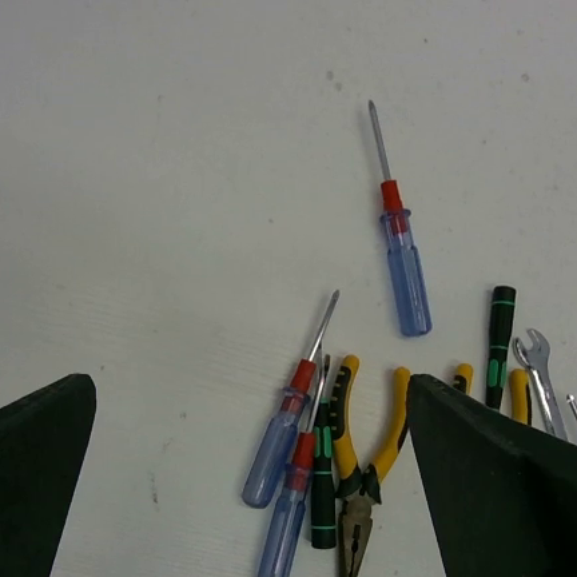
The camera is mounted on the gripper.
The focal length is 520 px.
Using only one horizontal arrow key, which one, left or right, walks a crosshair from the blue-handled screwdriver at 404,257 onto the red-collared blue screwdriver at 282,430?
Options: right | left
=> left
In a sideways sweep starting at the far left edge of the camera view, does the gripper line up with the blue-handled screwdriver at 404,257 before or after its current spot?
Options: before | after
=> after
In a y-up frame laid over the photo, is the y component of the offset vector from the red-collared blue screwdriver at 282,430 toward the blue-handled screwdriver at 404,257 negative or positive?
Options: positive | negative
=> positive
